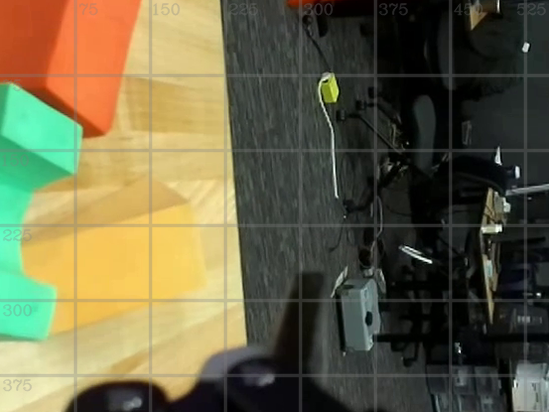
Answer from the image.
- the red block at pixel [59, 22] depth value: 10 inches
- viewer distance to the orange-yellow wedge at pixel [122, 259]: 12 inches
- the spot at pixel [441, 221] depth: 197 inches
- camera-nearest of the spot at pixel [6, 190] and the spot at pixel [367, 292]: the spot at pixel [6, 190]
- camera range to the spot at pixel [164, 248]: 12 inches
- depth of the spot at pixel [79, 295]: 12 inches
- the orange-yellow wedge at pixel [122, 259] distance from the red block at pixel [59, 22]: 4 inches
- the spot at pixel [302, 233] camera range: 131 inches
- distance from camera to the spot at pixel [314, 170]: 139 inches
